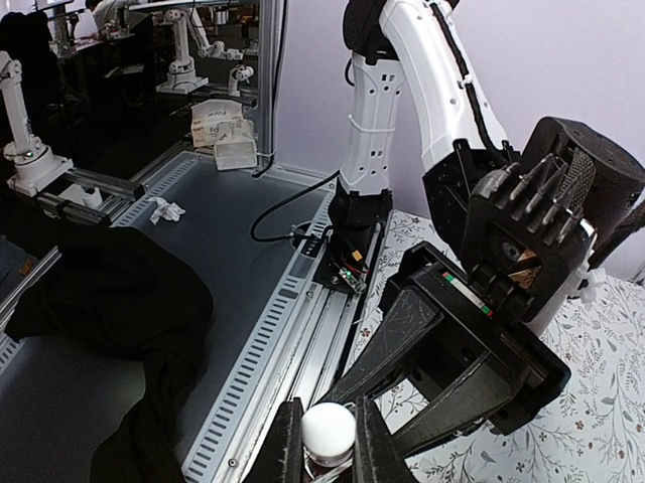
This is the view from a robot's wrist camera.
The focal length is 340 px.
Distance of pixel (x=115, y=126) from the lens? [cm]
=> Somewhere near 263.0 cm.
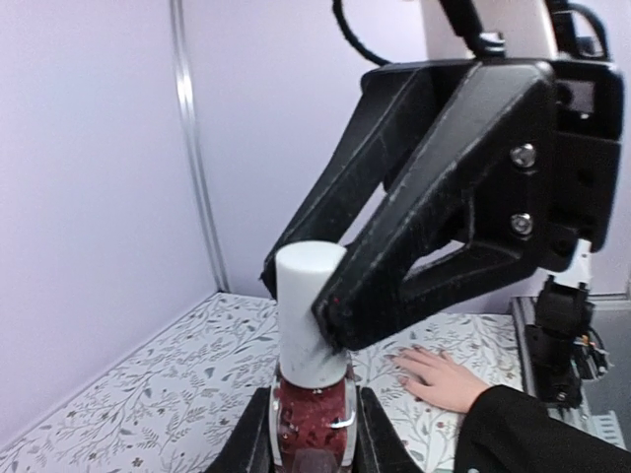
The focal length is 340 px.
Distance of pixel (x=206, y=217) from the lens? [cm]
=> Somewhere near 84.9 cm.
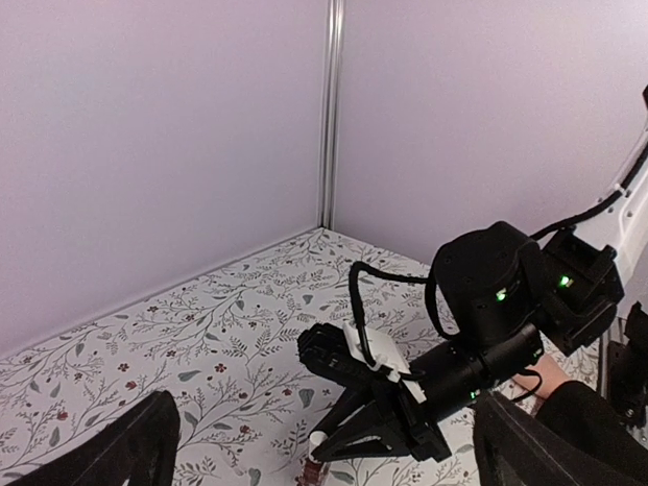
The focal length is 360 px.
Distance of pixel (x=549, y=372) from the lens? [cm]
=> Somewhere near 40.6 cm.
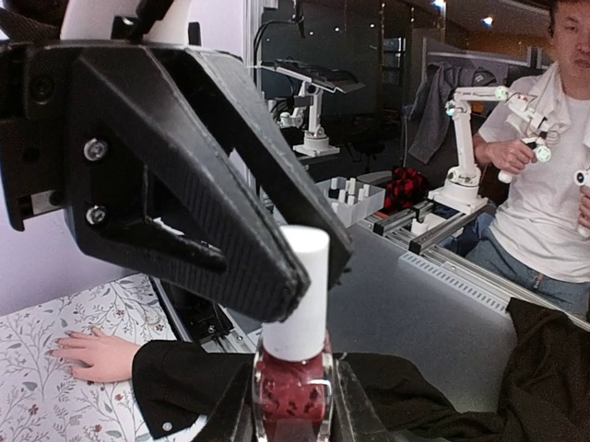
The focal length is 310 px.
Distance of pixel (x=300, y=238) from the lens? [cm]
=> Somewhere near 6.7 cm.
